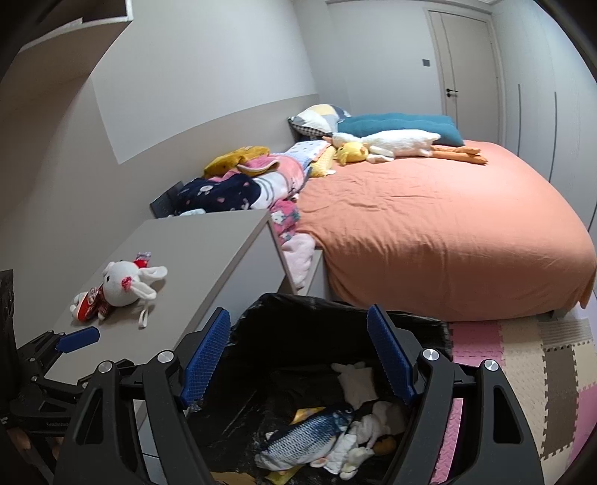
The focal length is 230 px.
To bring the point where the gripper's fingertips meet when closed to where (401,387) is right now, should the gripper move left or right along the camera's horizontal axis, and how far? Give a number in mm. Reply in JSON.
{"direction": "right", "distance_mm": 36}

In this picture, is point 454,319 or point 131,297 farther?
point 454,319

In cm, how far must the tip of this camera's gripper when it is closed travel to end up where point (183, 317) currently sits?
22.9

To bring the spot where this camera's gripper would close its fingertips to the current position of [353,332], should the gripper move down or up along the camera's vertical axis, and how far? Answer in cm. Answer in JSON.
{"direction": "down", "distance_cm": 9.3}

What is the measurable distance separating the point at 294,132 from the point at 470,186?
1.419 meters

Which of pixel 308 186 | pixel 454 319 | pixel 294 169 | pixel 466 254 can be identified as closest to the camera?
pixel 466 254

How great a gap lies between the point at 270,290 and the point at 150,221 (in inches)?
18.80

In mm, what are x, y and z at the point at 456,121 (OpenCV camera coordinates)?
(1940, -1600, 1982)

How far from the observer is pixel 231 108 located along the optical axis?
99.9cm

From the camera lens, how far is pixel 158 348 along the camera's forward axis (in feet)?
0.798

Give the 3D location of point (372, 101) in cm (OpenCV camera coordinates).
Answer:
(87.6, -178.7, 220.4)

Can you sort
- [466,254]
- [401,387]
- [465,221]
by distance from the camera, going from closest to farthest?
[401,387] < [466,254] < [465,221]

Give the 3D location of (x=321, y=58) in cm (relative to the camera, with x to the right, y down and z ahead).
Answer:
(27.8, -232.1, 201.3)

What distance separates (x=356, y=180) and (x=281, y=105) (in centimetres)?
92.7

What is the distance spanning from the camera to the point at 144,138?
59.2 cm

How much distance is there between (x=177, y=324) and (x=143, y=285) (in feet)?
0.299

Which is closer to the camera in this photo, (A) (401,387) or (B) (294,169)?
(A) (401,387)

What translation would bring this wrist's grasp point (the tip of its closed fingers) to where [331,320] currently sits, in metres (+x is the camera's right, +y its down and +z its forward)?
(0.050, 0.071, 0.217)

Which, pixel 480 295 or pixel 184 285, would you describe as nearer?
pixel 184 285

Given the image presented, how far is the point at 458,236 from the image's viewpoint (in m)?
0.687

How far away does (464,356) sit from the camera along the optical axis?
2.352 ft

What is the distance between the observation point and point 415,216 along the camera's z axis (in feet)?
2.676

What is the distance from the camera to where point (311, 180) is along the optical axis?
1260mm

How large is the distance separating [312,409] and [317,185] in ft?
3.509

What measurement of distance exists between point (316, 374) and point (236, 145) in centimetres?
109.9

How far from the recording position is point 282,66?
4.866ft

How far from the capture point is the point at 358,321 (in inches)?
12.72
